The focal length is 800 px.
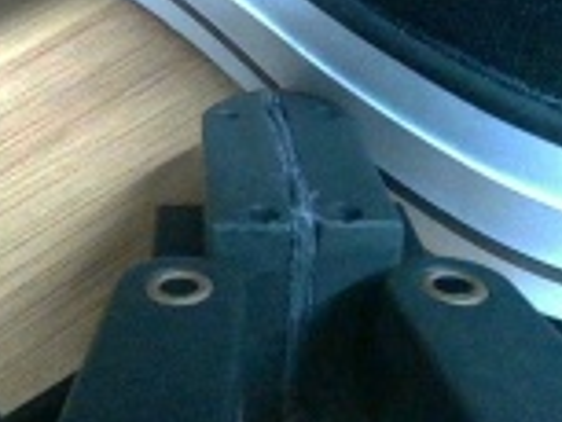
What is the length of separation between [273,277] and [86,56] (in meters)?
0.071

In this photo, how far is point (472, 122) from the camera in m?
0.089

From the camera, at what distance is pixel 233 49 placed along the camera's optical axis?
0.118 meters

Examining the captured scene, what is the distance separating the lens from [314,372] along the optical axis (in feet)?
0.272

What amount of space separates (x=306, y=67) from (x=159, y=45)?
0.143 feet

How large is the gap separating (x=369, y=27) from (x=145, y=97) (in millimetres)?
51

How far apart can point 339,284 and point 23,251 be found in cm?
5.6

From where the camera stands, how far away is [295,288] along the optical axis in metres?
0.080

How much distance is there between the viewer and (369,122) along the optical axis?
0.098m

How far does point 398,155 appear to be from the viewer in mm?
97

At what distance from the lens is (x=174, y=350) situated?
0.063m

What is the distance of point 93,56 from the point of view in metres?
0.133

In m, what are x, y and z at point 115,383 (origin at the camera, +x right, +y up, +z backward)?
(-0.012, -0.013, -0.059)

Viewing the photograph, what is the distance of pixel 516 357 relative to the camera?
65 millimetres

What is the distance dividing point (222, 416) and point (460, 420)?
1.7cm

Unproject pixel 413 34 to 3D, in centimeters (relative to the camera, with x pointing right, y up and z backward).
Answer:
(1.5, 2.0, -9.0)

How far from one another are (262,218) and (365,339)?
0.051ft

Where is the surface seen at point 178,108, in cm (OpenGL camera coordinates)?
(-1.7, 1.7, -13.0)
